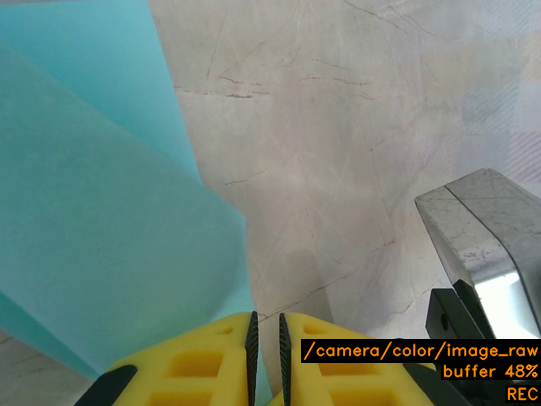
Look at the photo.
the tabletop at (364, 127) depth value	0.153 metres.
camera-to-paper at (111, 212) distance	0.080 metres.
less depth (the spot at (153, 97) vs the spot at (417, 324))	The spot at (153, 97).
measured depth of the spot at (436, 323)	0.140 metres.
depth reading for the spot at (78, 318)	0.079 metres.
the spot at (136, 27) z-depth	0.079 metres.
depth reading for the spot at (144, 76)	0.081 metres.
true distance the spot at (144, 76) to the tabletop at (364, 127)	0.104 metres.
